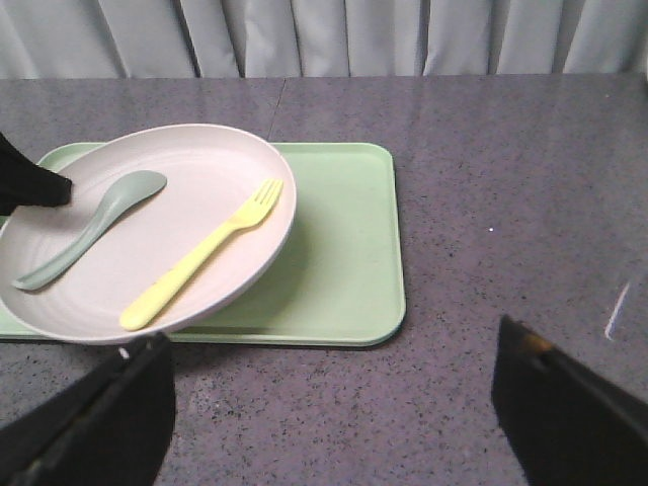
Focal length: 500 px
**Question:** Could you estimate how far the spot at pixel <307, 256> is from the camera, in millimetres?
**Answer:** Roughly 426 millimetres.

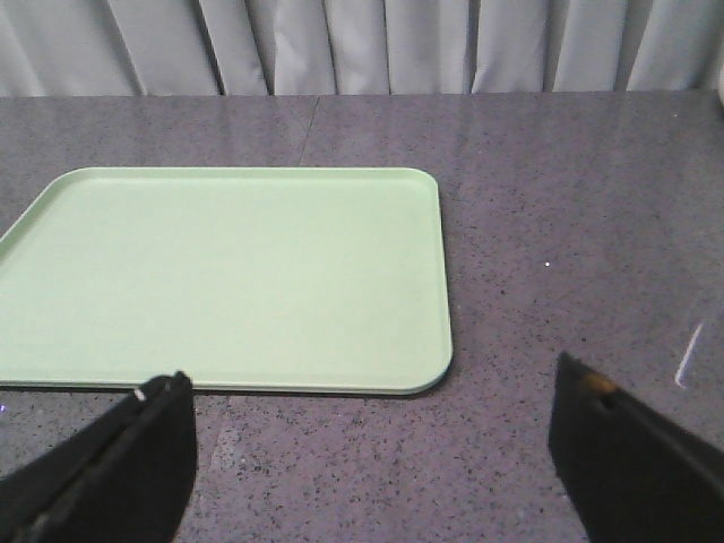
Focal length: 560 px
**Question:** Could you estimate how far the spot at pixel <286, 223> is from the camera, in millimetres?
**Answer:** Roughly 499 millimetres.

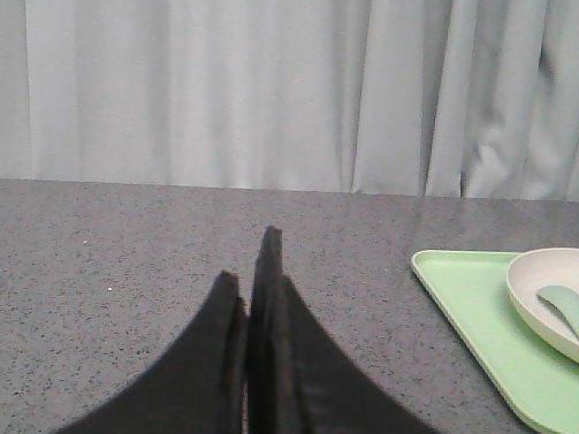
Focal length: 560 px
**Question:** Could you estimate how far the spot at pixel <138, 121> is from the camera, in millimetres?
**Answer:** Roughly 734 millimetres.

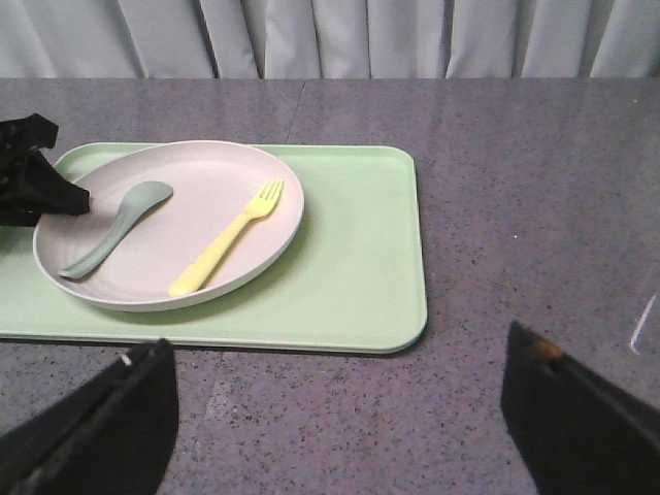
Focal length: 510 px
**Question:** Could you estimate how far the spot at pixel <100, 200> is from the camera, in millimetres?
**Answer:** Roughly 485 millimetres.

